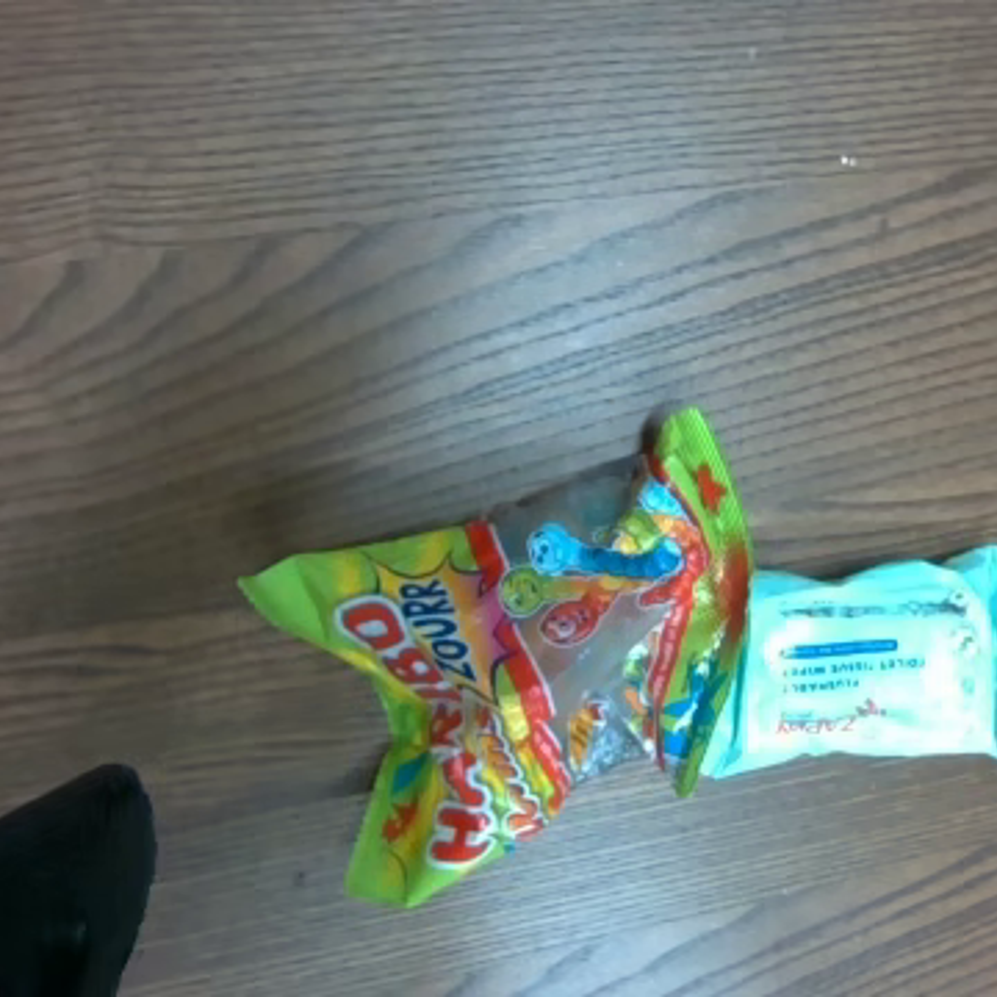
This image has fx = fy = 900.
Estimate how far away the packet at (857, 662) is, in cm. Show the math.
Real size ≈ 6.6 cm
Edges: (853, 578), (862, 755)
Size in pixels = √((862 - 853)² + (755 - 578)²) = 177 px
Depth = focal length × real size / size in pixels = 900 × 6.6 / 177 = 33.6 cm
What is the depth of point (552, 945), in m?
0.36
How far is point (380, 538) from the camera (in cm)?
32.3
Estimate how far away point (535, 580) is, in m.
0.29
